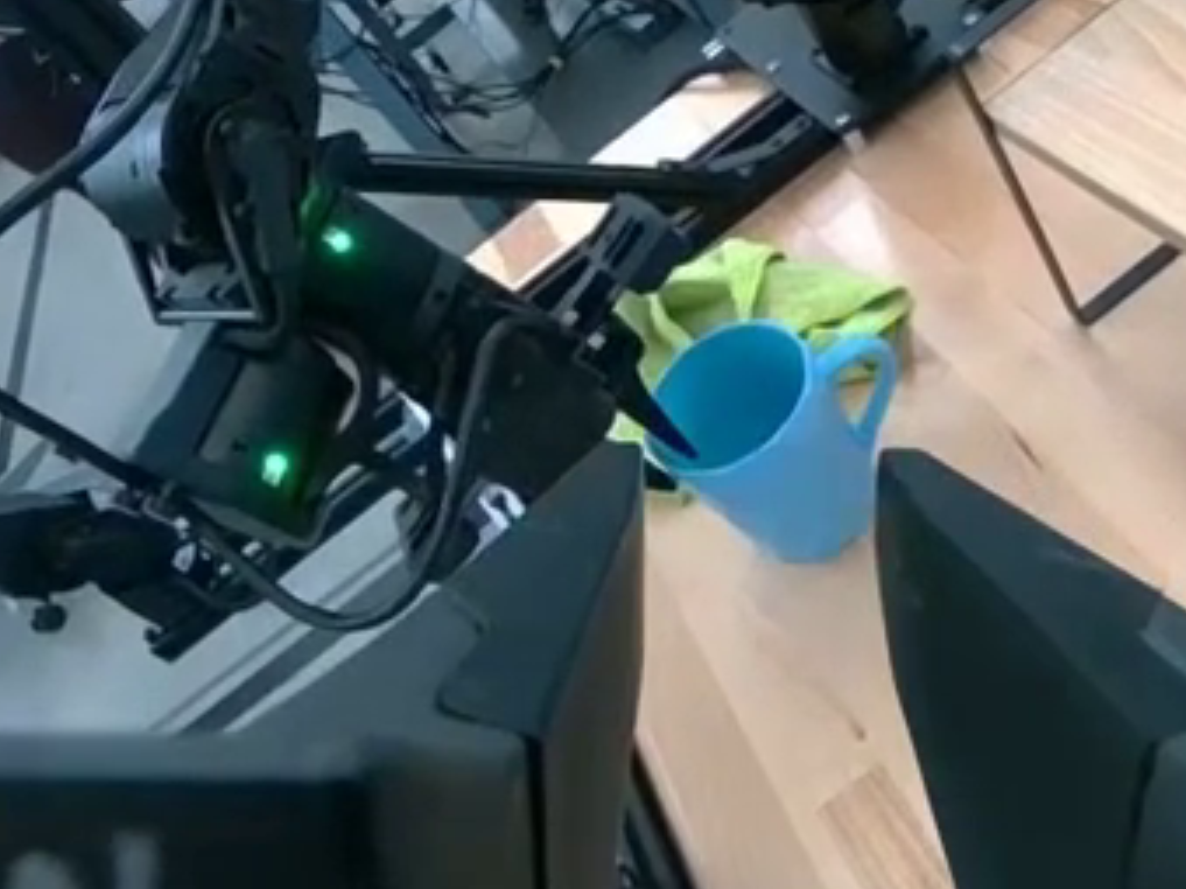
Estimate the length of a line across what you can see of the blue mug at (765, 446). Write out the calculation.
Actual size ≈ 10.0 cm
Endpoints: (750, 536), (786, 326)
Size in pixels = √((786 - 750)² + (536 - 326)²) = 213 px
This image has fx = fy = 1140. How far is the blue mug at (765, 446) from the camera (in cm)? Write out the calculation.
Depth = focal length · actual size / size in pixels = 1140 · 10.0 / 213 = 53.5 cm
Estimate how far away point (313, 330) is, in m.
0.417
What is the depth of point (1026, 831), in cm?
7.3
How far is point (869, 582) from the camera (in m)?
0.540
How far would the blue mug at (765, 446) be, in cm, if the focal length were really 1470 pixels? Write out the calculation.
Depth = focal length · actual size / size in pixels = 1470 · 10.0 / 213 = 69.0 cm
